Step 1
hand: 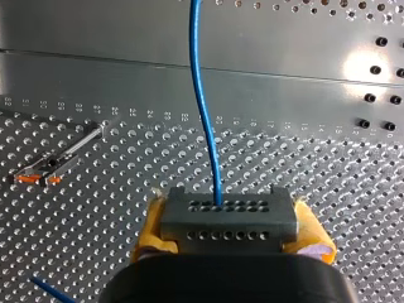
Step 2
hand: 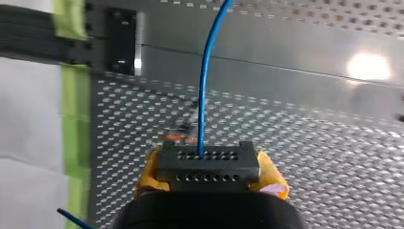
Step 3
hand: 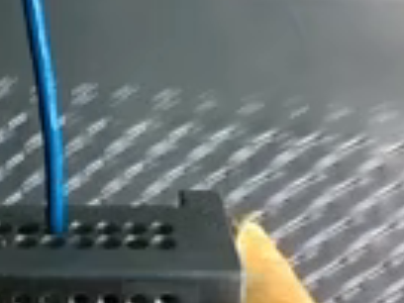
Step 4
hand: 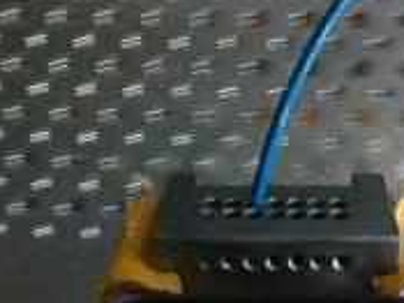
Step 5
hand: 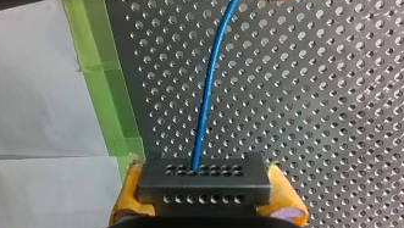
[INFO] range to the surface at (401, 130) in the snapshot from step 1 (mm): 433
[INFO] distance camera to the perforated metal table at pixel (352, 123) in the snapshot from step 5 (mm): 443
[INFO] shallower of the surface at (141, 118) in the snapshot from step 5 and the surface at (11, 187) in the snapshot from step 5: surface at (141, 118) in the snapshot from step 5
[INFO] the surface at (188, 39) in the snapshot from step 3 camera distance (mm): 423
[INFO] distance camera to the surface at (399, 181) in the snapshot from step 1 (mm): 450
